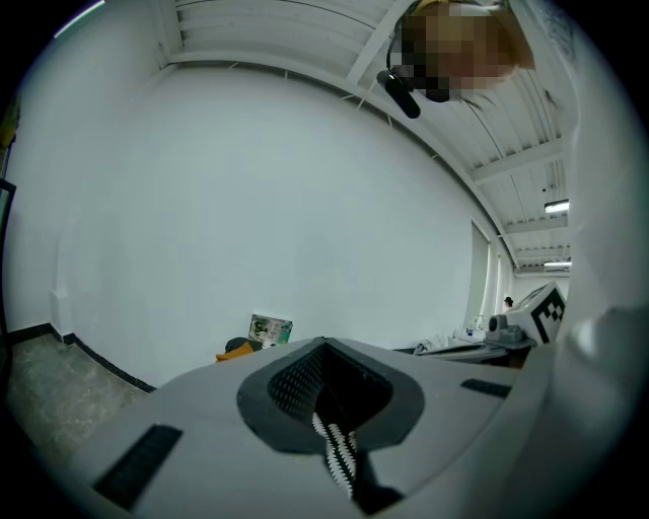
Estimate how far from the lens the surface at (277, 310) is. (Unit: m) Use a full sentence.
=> Looking through the camera, the surface at (277, 310) is about 0.774 metres away.
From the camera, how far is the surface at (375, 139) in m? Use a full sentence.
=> The image puts the surface at (375, 139) at a depth of 1.106 metres.
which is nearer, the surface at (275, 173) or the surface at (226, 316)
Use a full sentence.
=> Comparing how far the surface at (275, 173) and the surface at (226, 316) are from the camera, the nearer is the surface at (226, 316).
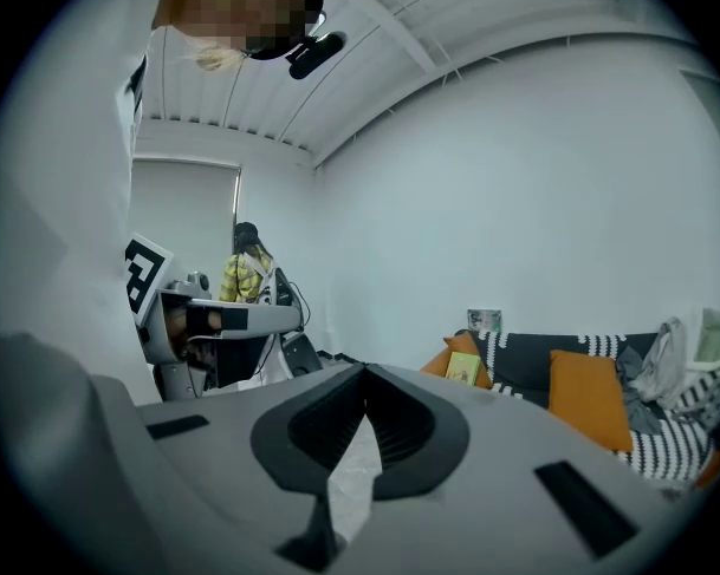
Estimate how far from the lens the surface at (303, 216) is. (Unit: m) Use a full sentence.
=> Looking through the camera, the surface at (303, 216) is about 2.315 metres away.
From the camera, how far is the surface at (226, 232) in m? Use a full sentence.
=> The image puts the surface at (226, 232) at a depth of 1.809 metres.
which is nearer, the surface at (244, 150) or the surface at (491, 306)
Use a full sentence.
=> Comparing how far the surface at (244, 150) and the surface at (491, 306) are from the camera, the nearer is the surface at (491, 306).
